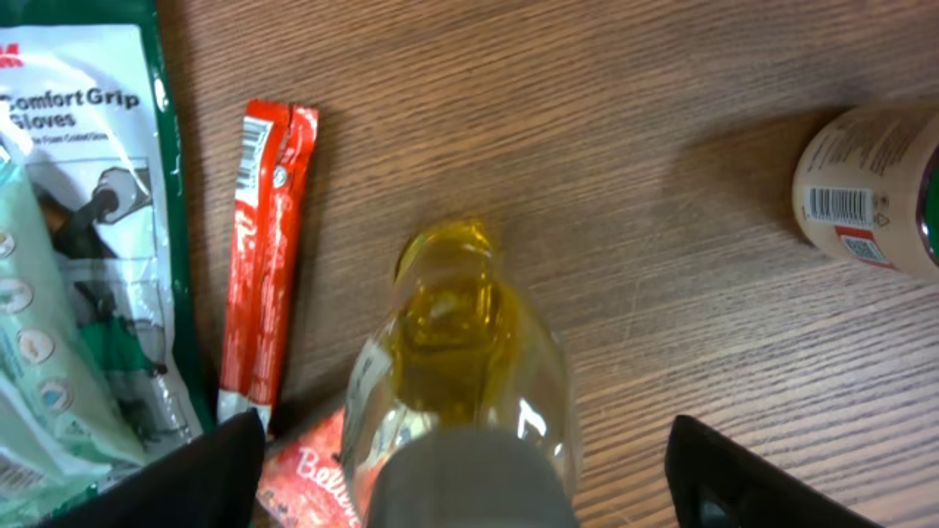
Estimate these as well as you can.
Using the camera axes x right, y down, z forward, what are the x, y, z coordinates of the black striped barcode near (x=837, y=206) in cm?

(14.2, -2.2, 17.9)

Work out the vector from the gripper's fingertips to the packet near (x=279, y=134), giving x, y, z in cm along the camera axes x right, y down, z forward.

(-7.1, -8.4, 8.8)

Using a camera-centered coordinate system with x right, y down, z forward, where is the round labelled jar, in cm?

(14.2, -2.6, 16.6)

